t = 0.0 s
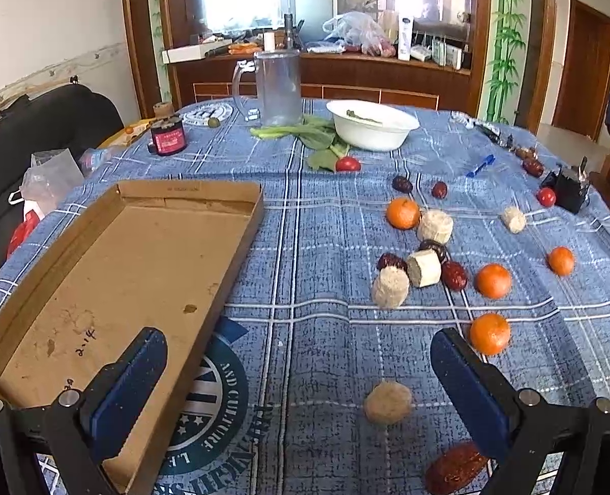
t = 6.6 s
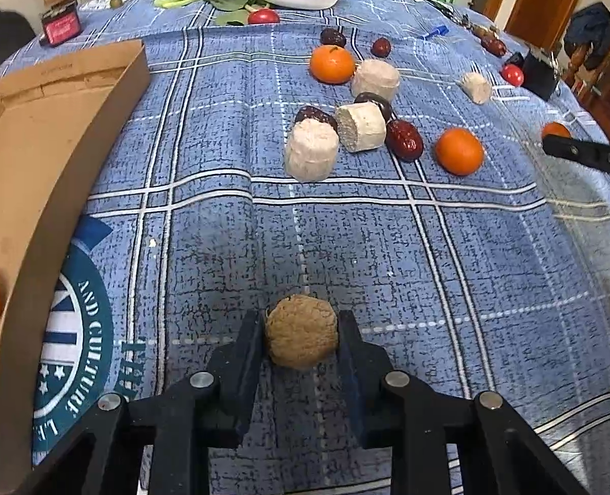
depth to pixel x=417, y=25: 13.3 inches.
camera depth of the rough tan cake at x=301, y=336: 4.4 inches.
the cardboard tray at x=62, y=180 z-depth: 4.6 inches.
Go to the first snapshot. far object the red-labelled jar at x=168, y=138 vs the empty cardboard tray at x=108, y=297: The red-labelled jar.
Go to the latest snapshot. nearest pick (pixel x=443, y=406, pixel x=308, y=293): Pixel x=443, y=406.
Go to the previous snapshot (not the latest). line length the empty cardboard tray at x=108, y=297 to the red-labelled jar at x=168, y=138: 12.6 inches.
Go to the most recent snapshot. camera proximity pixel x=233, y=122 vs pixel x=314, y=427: Pixel x=314, y=427.
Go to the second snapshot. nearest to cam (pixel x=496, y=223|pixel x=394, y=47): Pixel x=496, y=223.
